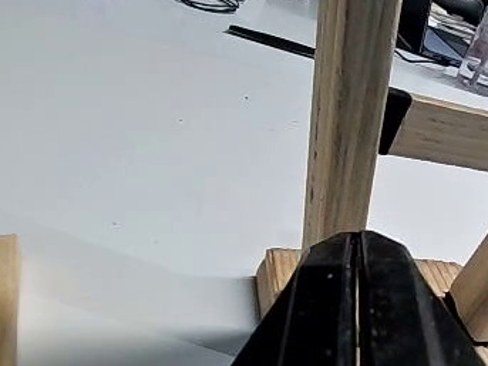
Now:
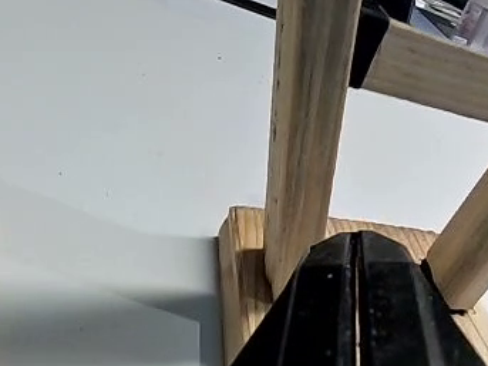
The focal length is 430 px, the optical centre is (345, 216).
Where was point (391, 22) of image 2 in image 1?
[413, 96]
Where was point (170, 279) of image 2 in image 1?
[215, 321]
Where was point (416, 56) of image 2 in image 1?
[435, 124]
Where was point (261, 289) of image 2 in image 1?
hidden
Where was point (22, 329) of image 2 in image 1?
out of view
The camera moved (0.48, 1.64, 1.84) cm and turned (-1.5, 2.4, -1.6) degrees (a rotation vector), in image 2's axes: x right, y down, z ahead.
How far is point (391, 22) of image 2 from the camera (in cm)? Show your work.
Same point in image 1: (413, 96)
Lens distortion: small
Corrected for the turn = (413, 96) rotated by (1.5, -2.4, 1.6) degrees = (399, 86)
Disparity in y = 86 - 22 = 64 px
Pixels from centre = 86 - 216 = -130 px
Depth = (focal length * move down - pixels from centre * move ahead) / disparity = (430 * 1.64 - (-130) * 1.84) / 64 = (705.2 - (-239.2)) / 64 = 944.4 / 64 = 14.8 cm
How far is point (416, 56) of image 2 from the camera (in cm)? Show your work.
Same point in image 1: (435, 124)
Lens distortion: small
Corrected for the turn = (435, 124) rotated by (1.5, -2.4, 1.6) degrees = (419, 115)
Disparity in y = 115 - 56 = 59 px
Pixels from centre = 115 - 216 = -101 px
Depth = (focal length * move down - pixels from centre * move ahead) / disparity = (430 * 1.64 - (-101) * 1.84) / 59 = (705.2 - (-185.84)) / 59 = 891.04 / 59 = 15.1 cm
